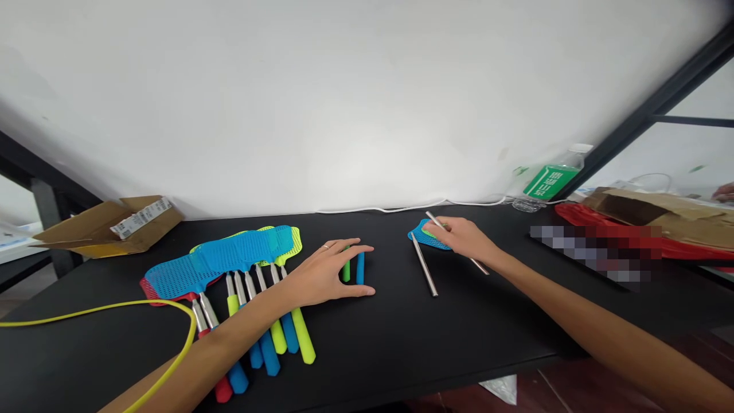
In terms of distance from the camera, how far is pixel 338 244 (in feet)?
1.044

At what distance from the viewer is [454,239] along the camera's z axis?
298 mm

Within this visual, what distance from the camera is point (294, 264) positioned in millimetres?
335

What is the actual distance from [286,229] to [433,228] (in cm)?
31.1

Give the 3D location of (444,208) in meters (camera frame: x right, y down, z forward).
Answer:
(0.220, 0.007, 0.545)

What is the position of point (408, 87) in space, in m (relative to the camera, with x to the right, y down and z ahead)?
(0.086, -0.363, 0.420)

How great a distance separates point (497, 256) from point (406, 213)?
10.12 inches

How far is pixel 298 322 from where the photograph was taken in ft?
0.782

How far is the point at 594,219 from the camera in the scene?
0.432 meters

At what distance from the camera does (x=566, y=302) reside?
22.7 cm

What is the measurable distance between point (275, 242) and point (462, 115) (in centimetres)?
56.1

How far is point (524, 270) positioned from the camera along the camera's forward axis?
10.13 inches

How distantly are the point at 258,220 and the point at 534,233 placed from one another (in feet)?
2.200

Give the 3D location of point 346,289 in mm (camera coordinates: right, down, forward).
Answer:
(-34, 155, 261)

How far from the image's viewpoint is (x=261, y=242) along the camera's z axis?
36.5 cm

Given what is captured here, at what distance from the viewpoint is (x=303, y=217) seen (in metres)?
0.488
